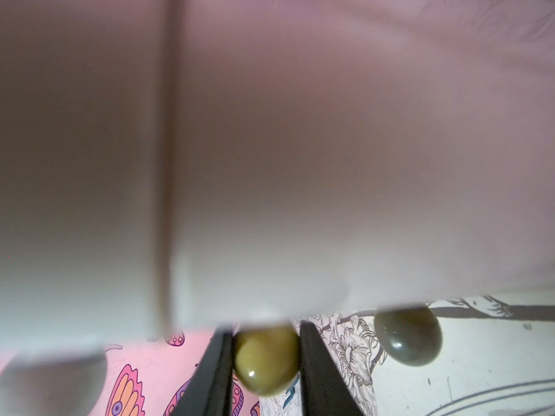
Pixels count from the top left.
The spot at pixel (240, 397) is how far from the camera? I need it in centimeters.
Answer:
57.1 centimeters
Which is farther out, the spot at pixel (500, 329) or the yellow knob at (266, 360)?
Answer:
The spot at pixel (500, 329)
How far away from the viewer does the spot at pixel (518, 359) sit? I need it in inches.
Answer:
4.3 inches
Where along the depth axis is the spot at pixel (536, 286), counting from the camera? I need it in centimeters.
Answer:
10.3 centimeters
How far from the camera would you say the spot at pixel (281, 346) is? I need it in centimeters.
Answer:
8.3 centimeters
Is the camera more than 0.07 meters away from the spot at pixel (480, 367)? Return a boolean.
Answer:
True
